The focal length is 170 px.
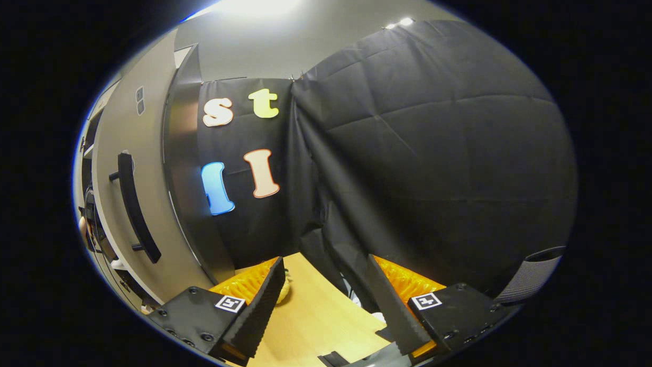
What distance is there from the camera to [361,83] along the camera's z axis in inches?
23.34

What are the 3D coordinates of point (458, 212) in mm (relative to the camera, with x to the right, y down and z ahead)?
(419, 97, 407)

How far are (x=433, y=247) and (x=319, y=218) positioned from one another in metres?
0.725

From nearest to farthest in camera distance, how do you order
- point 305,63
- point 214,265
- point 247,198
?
point 214,265
point 247,198
point 305,63

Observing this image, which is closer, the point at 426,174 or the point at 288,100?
the point at 426,174

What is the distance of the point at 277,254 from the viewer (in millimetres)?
1014

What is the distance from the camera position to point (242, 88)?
0.884 metres

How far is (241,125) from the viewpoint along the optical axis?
895mm

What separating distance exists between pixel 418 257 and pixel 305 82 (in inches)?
51.64

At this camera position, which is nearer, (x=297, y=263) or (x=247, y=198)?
(x=297, y=263)

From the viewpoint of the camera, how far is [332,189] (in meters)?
0.914

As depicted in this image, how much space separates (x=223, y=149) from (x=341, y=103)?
701 mm

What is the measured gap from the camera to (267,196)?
39.19 inches

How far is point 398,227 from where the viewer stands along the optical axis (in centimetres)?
64.5

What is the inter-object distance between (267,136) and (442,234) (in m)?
1.083

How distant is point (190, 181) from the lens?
36.9 cm

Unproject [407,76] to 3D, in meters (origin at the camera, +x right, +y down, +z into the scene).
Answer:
(0.279, -0.417, 0.417)
